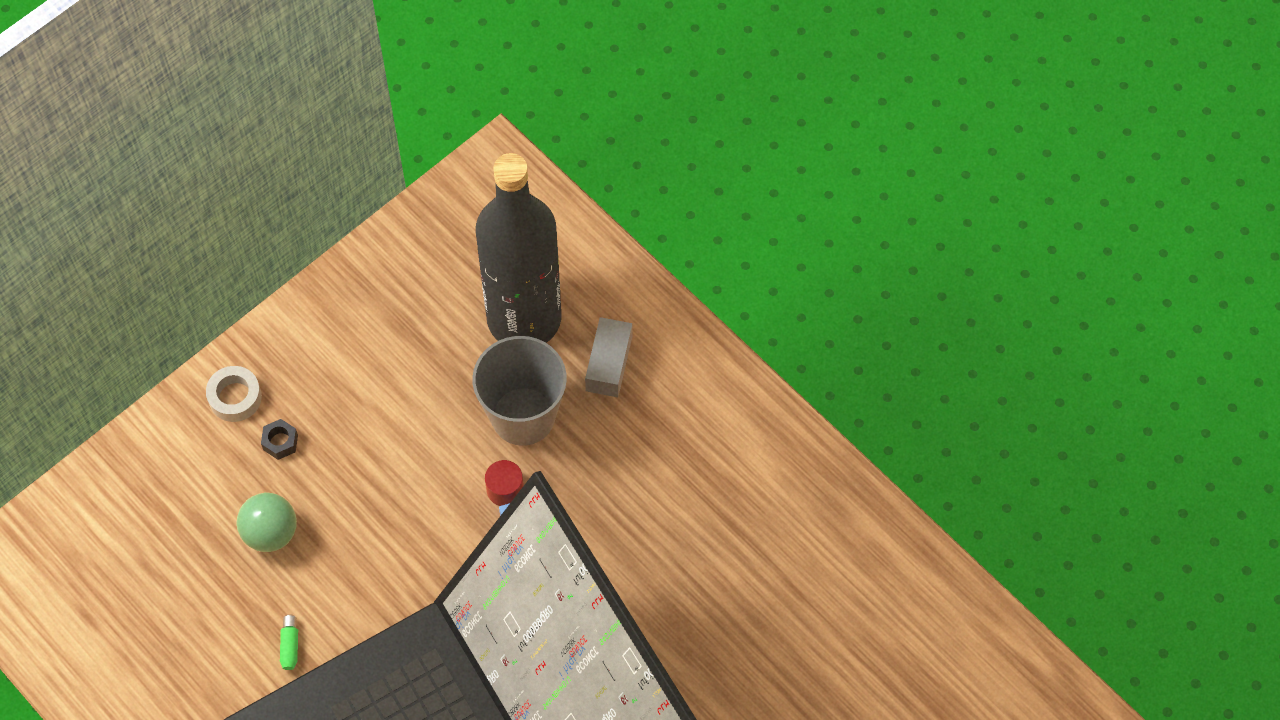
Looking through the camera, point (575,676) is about 7ft away.
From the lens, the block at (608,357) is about 7ft away.
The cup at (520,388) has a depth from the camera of 7ft.
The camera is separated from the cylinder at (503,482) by 7ft.
